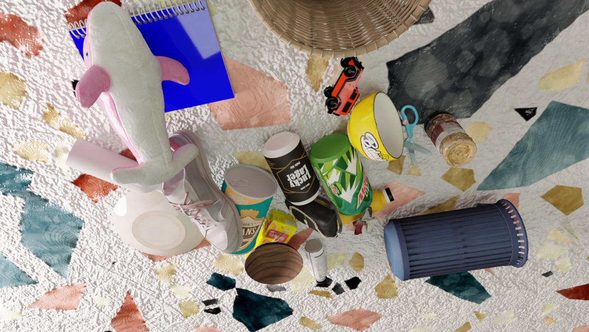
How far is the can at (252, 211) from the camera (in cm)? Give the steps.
Edge pixels: (264, 169), (232, 253)
True span ≈ 16.9 cm
Span in the image = √((264 - 232)² + (253 - 169)²) = 90 px
Focal length ≈ 420 px
Depth = focal length × true span / span in the image = 420 × 16.9 / 90 = 78.9 cm
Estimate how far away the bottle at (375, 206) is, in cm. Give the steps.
Edge pixels: (342, 223), (390, 190)
True span ≈ 11.9 cm
Span in the image = √((390 - 342)² + (223 - 190)²) = 58 px
Depth = focal length × true span / span in the image = 420 × 11.9 / 58 = 86.2 cm
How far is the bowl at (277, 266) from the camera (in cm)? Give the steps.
Edge pixels: (244, 263), (303, 263)
True span ≈ 12.1 cm
Span in the image = 303 - 244 = 59 px
Depth = focal length × true span / span in the image = 420 × 12.1 / 59 = 86.1 cm
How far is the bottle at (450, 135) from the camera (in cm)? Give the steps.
Edge pixels: (433, 112), (467, 163)
True span ≈ 10.8 cm
Span in the image = √((467 - 433)² + (163 - 112)²) = 61 px
Depth = focal length × true span / span in the image = 420 × 10.8 / 61 = 74.4 cm
